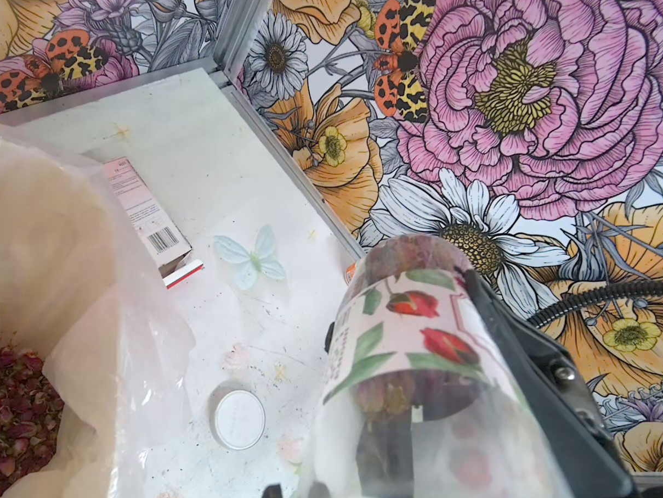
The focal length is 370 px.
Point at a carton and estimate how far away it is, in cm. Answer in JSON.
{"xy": [148, 218], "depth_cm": 43.1}
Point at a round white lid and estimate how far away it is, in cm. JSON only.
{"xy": [239, 420], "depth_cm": 44.8}
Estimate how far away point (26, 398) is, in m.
0.321
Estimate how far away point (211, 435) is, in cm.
43.0
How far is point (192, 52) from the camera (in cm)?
62.0
